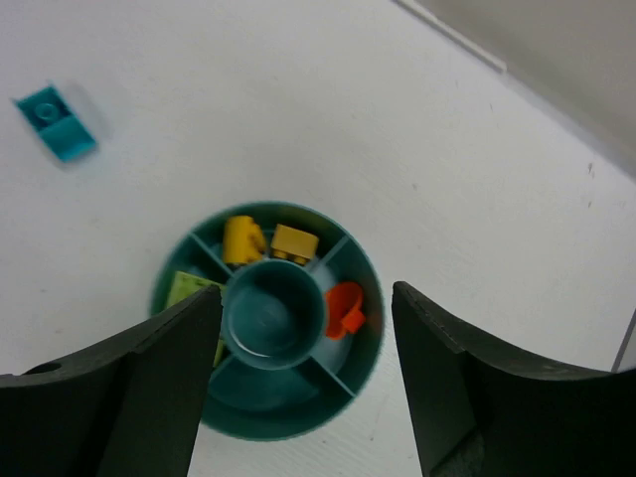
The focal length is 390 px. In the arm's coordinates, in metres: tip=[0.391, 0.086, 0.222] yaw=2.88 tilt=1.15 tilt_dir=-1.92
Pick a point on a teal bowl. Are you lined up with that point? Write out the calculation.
Teal bowl: at (283, 380)
Going straight down, the gripper lands at: (272, 323)
Gap right in the picture ≈ 0.007 m
Gap up in the picture ≈ -0.044 m
Picture right, in the arm's axes = (cos(yaw), sin(yaw)) = (cos(2.88), sin(2.88)) = (-0.966, 0.259)
Picture up, in the arm's axes = (-sin(yaw), cos(yaw)) = (-0.259, -0.966)
Move = gap right · picture right + gap up · picture up = 0.007 · (-0.966, 0.259) + (-0.044) · (-0.259, -0.966) = (0.005, 0.044) m
Goal = tip + move = (0.391, 0.086) + (0.005, 0.044) = (0.396, 0.130) m
Length of the move = √(0.005² + 0.044²) = 0.044 m
Lined up (within 0.02 m)? 0.044 ≥ 0.02, so no
